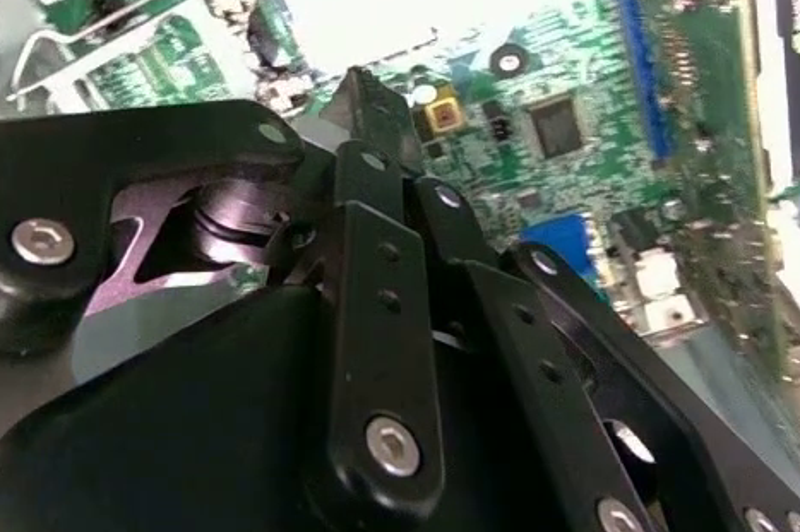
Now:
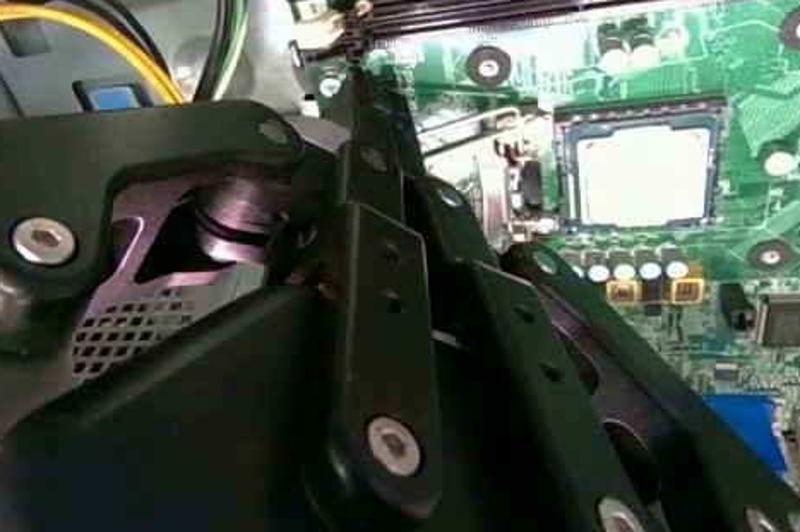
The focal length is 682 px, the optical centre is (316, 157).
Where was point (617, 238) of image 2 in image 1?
hidden
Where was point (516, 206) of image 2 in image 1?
[254, 66]
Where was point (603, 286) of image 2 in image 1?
hidden
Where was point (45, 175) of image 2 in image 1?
on the gripper
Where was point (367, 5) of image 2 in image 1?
out of view
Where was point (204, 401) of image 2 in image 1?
on the gripper
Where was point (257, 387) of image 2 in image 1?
on the gripper
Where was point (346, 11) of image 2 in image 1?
out of view
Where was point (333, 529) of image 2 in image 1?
on the gripper
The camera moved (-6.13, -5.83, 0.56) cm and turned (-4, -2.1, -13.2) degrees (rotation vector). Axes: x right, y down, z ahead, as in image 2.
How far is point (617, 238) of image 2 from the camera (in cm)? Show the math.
Same point in image 1: hidden, so can't triangulate
Estimated depth ≈ 20.8 cm
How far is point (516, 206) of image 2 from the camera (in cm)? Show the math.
Same point in image 1: (254, 66)
Lens distortion: small
Corrected for the turn = (254, 66) rotated by (4, 2.1, 13.2) degrees = (306, 9)
Disparity in x = 306 − 516 = -210 px
Pixels from centre = 306 − 316 = -10 px
Depth = (focal length × move right − pixels from centre × move ahead) / disparity = (682 × (-6.13) − (-10) × 0.56) / (-210) = (-4180.66 − (-5.6)) / (-210) = -4175.06 / (-210) = 19.9 cm
